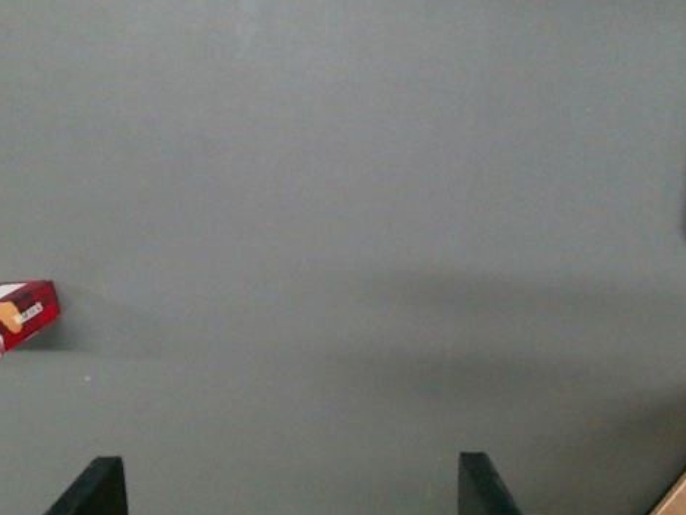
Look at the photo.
Point (98,484) nearer to the lens than point (673,198)? (Y/N) Y
Verify: point (233,476) has smaller depth from the camera than point (485,465). (Y/N) N
Distance of point (609,369) from the lens? Report lengths in cm. It's roughly 57.1 centimetres from the lens.
Quick one: depth of point (273,256)? Report lengths in cm. 56.2 centimetres, roughly.
Point (673,198) is how far from point (98,484)? Report lengths in cm. About 55.0 centimetres.
